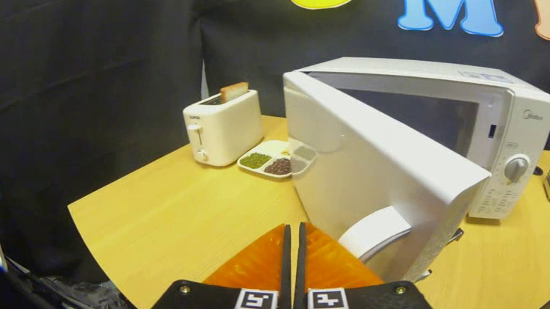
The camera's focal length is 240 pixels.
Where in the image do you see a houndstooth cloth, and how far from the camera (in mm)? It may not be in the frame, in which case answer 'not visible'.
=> not visible
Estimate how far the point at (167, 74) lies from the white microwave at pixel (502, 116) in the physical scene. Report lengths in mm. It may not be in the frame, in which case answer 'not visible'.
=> 1085 mm.
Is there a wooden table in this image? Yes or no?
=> Yes.
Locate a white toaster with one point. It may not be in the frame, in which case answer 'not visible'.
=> (222, 125)
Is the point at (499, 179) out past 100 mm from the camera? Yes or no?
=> Yes.
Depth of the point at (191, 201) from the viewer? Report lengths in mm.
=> 463 mm.
